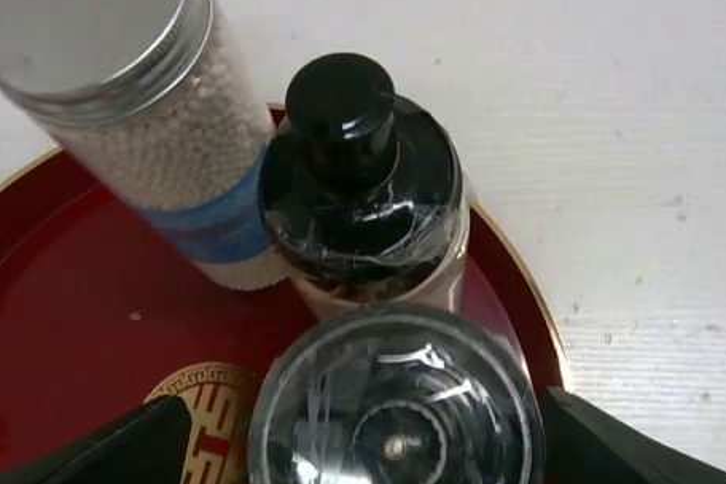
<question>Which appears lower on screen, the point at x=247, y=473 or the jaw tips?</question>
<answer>The point at x=247, y=473 is lower in the 2D image.</answer>
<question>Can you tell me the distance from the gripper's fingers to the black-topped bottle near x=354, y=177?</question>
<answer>The separation between the fingertips and the black-topped bottle near x=354, y=177 measures 2.2 in.</answer>
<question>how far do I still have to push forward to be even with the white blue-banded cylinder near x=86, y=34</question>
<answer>Ignoring sideways offset, the white blue-banded cylinder near x=86, y=34 is ahead of the fingertips along the approach axis by 2.4 in.</answer>
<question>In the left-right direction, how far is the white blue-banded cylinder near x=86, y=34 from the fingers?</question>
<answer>The left/right displacement of the white blue-banded cylinder near x=86, y=34 relative to the tool tip is 2.5 in to the left.</answer>
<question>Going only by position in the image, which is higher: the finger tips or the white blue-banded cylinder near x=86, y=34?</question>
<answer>In the image, the white blue-banded cylinder near x=86, y=34 appears higher than the finger tips.</answer>
